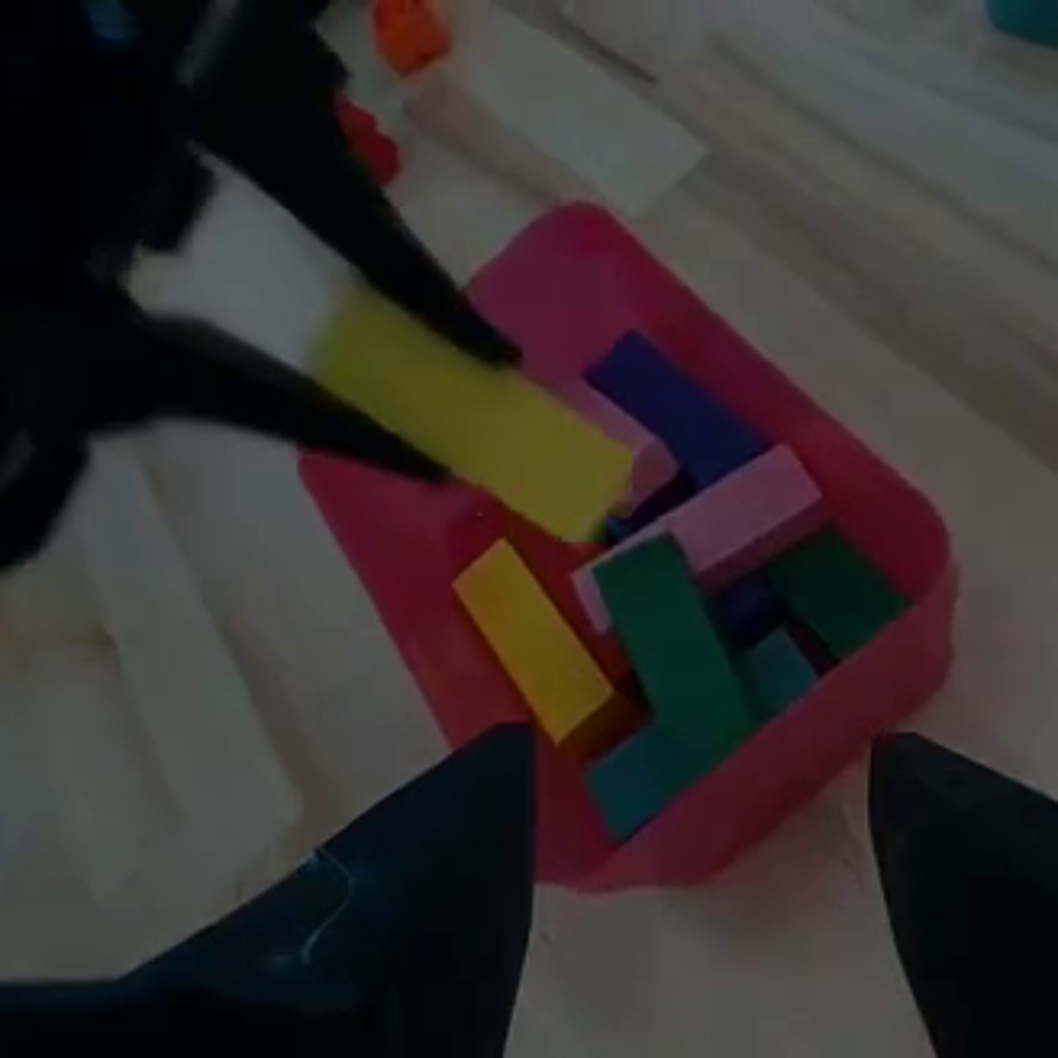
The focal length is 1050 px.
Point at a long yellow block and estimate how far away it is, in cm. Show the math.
Position in the image: (469, 401)
Opposite edges: (330, 319), (614, 509)
Size in the image = √((614 - 330)² + (509 - 319)²) = 342 px
Physical size ≈ 7.2 cm
Distance from the camera = focal length × physical size / size in the image = 1050 × 7.2 / 342 = 22.1 cm
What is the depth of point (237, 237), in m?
0.532
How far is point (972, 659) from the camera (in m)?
0.285
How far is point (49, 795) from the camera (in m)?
0.423
